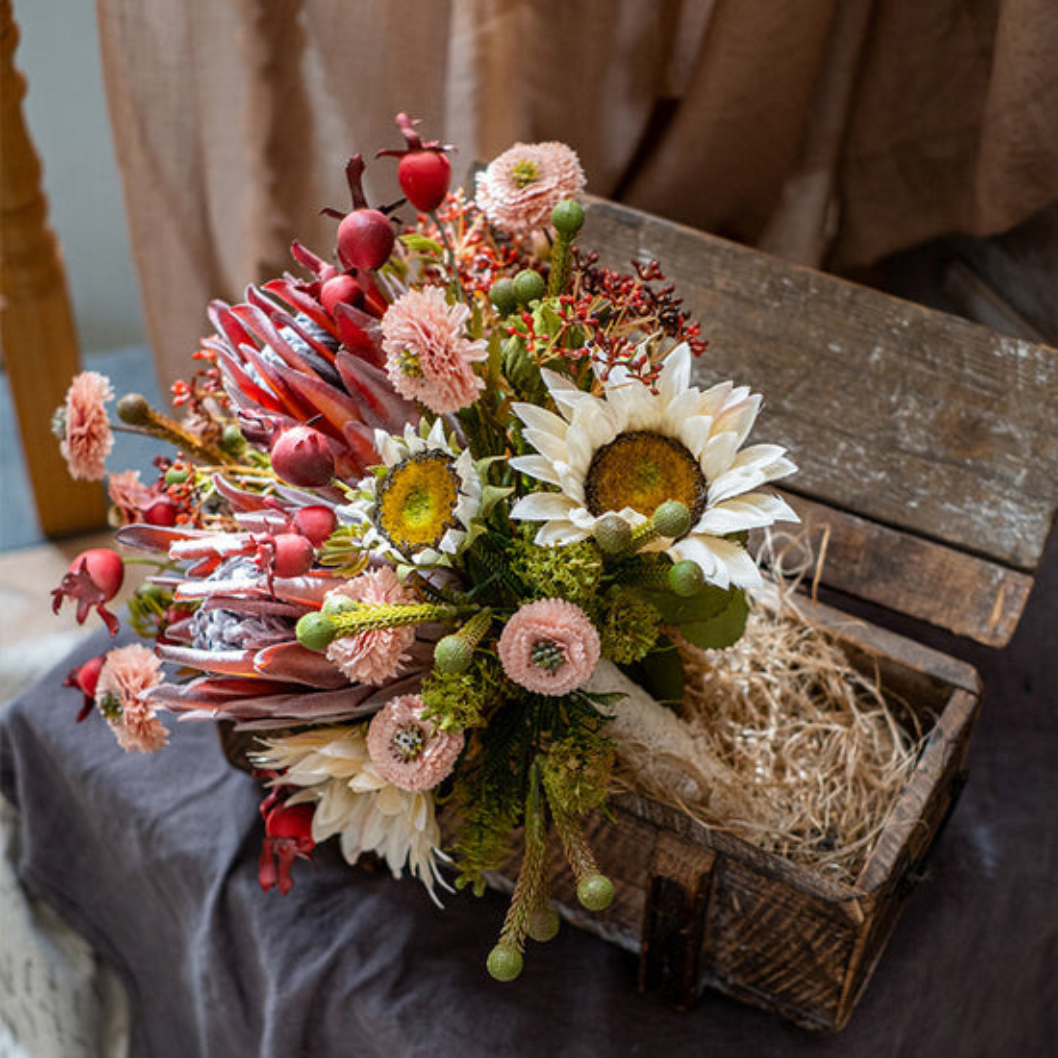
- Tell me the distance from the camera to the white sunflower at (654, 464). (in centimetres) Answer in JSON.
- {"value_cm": 82.1}
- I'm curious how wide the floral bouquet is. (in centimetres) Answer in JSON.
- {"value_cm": 32.5}
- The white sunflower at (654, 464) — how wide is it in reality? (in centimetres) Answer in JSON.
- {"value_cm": 12.5}
